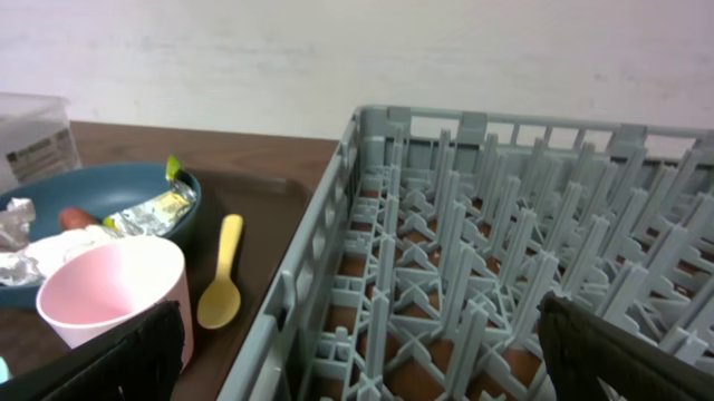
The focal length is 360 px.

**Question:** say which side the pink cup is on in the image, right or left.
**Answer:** left

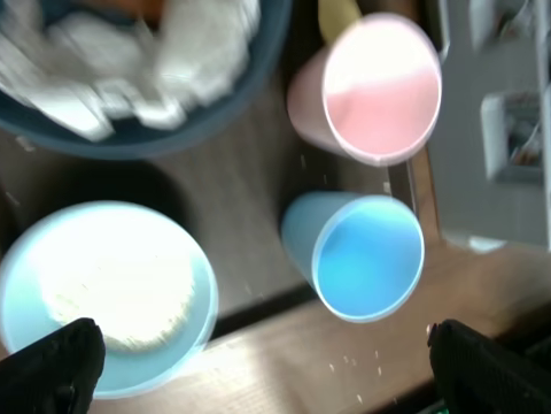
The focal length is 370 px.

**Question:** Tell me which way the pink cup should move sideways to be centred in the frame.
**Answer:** left

